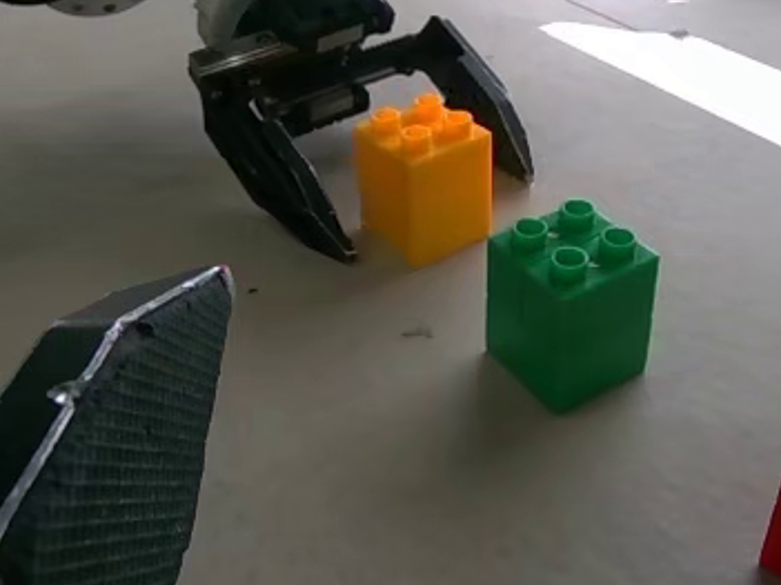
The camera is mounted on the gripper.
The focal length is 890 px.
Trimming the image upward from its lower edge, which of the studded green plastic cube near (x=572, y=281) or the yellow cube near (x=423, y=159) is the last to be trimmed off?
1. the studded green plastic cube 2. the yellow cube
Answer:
2
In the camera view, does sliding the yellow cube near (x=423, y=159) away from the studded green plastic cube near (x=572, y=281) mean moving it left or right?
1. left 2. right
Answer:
1
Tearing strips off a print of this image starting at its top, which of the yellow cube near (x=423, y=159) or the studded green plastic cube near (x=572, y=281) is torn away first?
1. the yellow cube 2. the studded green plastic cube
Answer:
1
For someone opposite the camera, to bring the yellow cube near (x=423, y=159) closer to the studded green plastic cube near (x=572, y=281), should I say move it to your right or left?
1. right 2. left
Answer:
2
